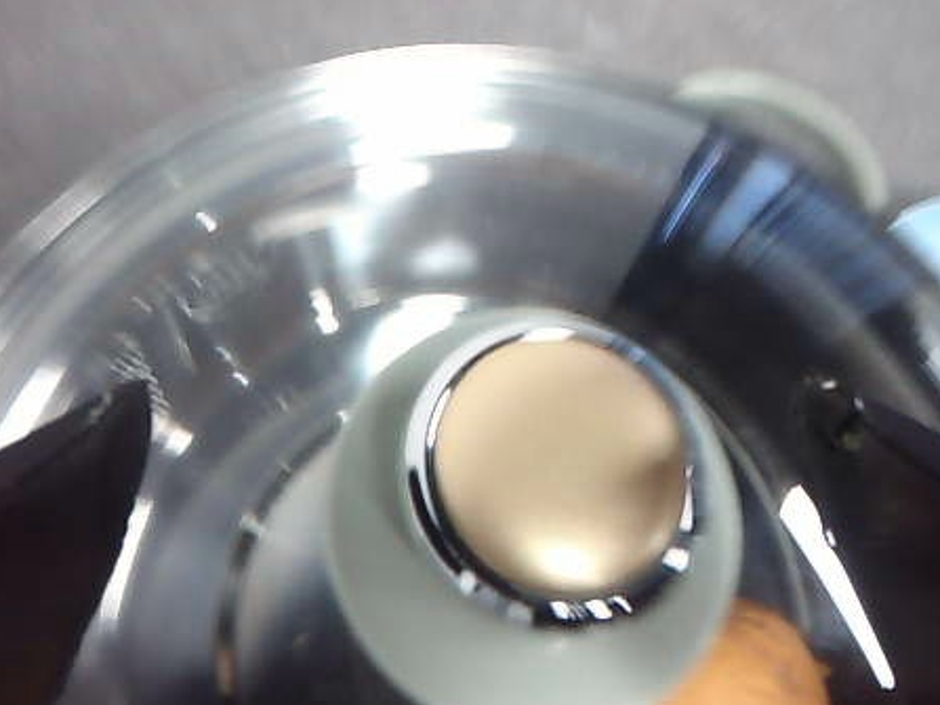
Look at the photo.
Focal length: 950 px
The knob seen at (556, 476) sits 0.8 in from the gripper's fingertips.
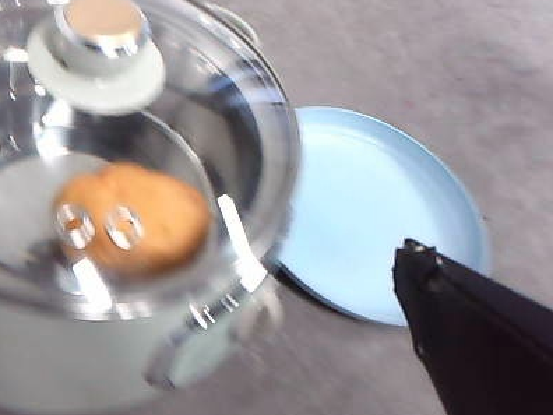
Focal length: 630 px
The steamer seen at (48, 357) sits 7.3 in from the gripper's fingertips.
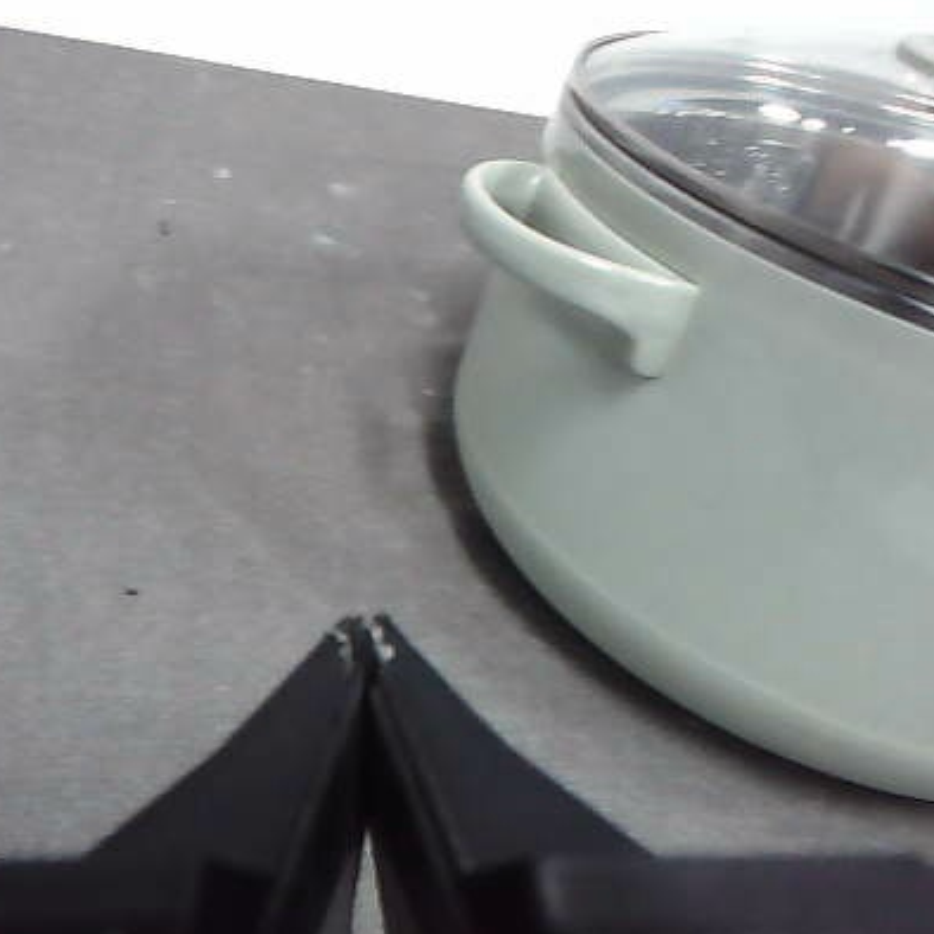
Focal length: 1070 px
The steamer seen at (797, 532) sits 5.7 in from the gripper's fingertips.
